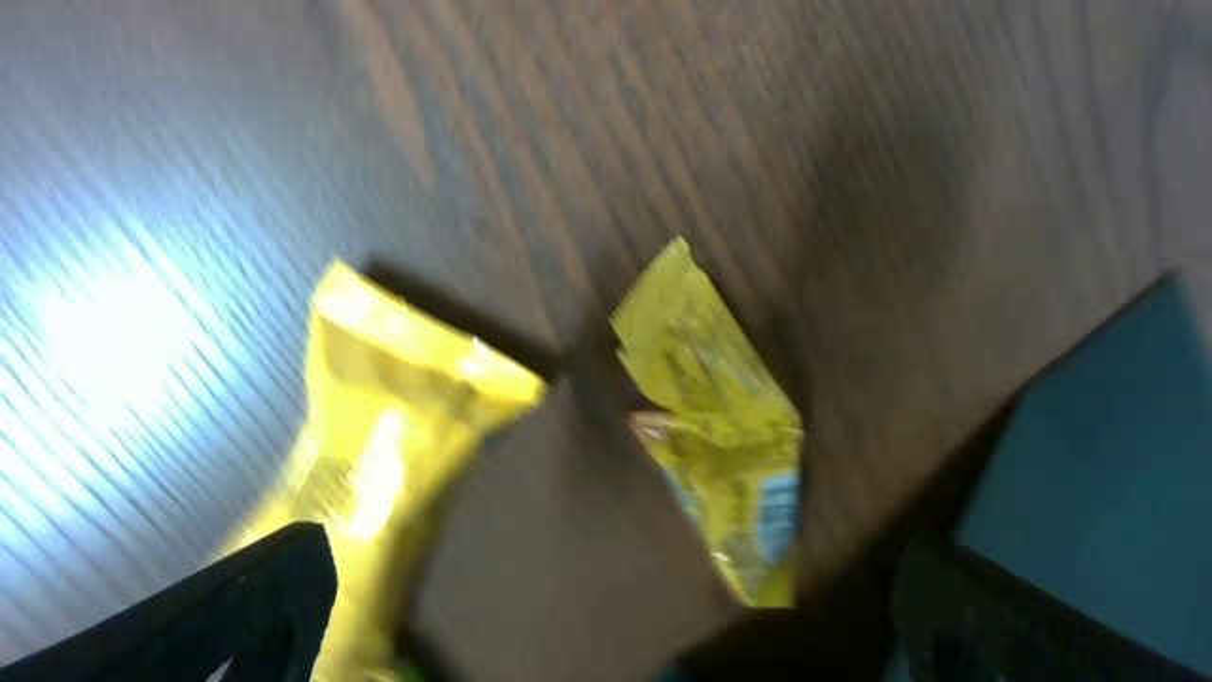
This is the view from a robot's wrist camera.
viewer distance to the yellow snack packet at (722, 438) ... 19 cm
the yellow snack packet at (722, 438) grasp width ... 4 cm
